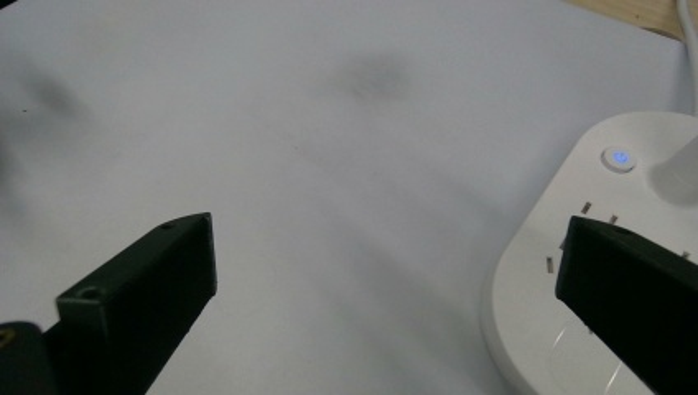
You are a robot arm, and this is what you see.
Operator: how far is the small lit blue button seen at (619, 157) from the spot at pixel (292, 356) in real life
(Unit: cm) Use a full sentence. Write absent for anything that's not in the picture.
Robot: From the spot at pixel (292, 356) to the small lit blue button seen at (619, 157) it is 20.7 centimetres.
